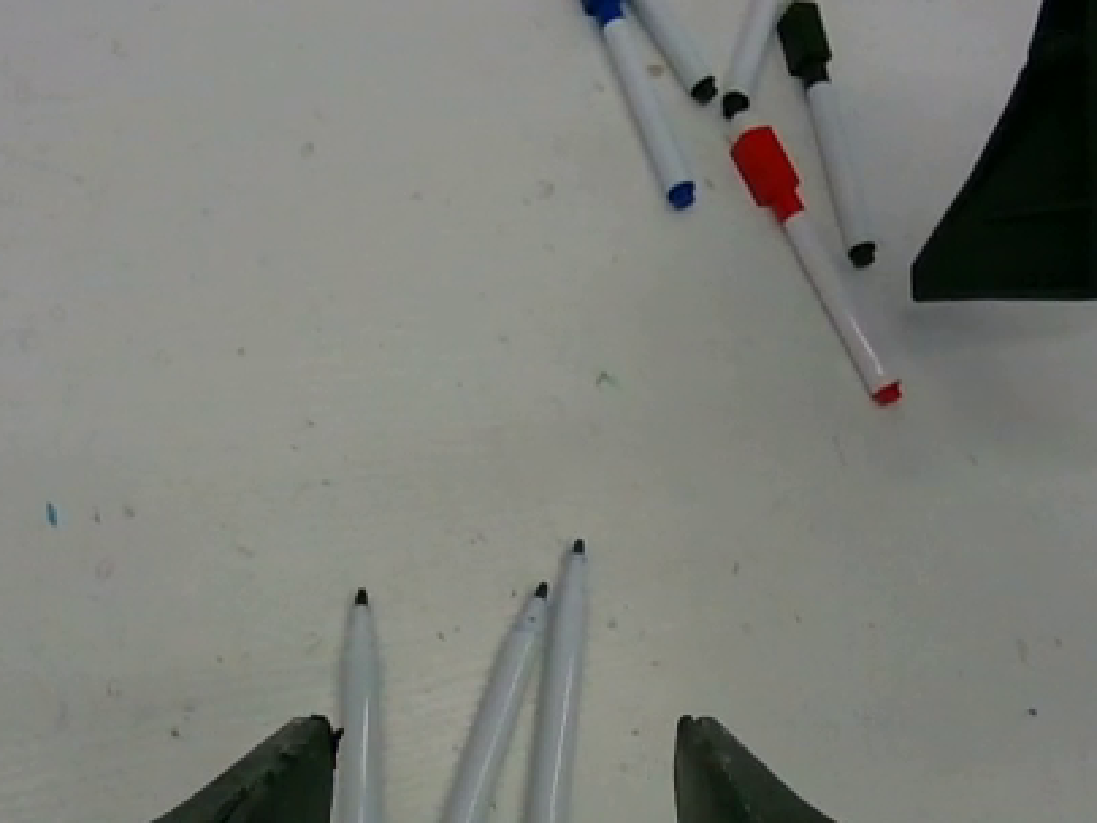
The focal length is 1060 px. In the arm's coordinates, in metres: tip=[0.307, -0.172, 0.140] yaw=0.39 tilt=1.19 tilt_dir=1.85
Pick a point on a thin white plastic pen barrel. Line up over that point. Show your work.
Thin white plastic pen barrel: at (358, 753)
Going straight down, the gripper lands at: (404, 821)
Offset right in the image ≈ -0.012 m
Offset up in the image ≈ 0.016 m
Image right, in the arm's axes = (cos(yaw), sin(yaw)) = (cos(0.39), sin(0.39)) = (0.925, 0.380)
Image up, in the arm's axes = (-sin(yaw), cos(yaw)) = (-0.380, 0.925)
Move = offset right × image right + offset up × image up = -0.012 × (0.925, 0.380) + 0.016 × (-0.380, 0.925) = (-0.017, 0.010) m
New position = tip + move = (0.307, -0.172) + (-0.017, 0.010) = (0.290, -0.162) m
Length of the move = √((-0.017)² + 0.010²) = 0.01972 m
Lined up before moving (within 0.02 m)? 0.01972 < 0.02, so yes
